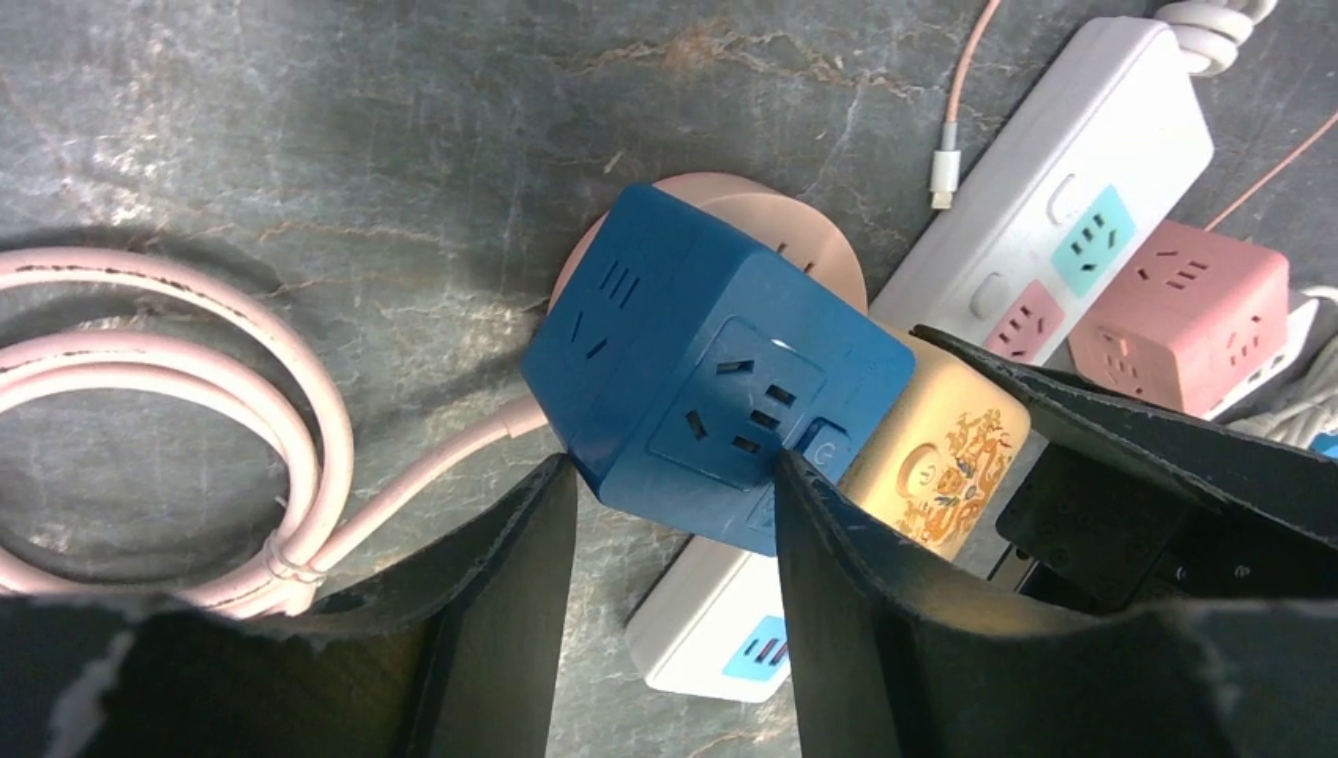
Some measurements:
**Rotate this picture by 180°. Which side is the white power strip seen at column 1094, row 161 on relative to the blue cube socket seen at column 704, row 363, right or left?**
left

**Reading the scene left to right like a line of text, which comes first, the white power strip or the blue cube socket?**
the blue cube socket

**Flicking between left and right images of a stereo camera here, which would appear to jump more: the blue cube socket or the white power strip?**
the blue cube socket

